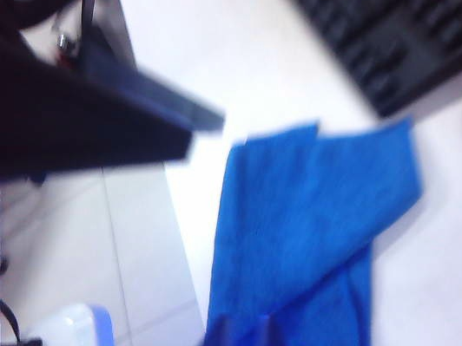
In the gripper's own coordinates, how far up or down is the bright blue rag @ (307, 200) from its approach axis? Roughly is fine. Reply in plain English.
For the arm to point straight at the bright blue rag @ (307, 200), its up/down shift in the gripper frame is 10 cm down.
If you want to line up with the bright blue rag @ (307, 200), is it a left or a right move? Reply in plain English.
The bright blue rag @ (307, 200) lies to the gripper's right.
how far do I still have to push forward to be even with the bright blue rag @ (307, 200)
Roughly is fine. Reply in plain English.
Projected onto the approach axis, the distance from the fingertips to the bright blue rag @ (307, 200) comes to 19 cm.
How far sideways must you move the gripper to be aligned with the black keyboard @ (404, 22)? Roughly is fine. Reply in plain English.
Relative to the jaws, the side-to-side position of the black keyboard @ (404, 22) is 10 cm right.
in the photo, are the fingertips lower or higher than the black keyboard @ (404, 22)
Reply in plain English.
In the photo, the fingertips appear lower than the black keyboard @ (404, 22).
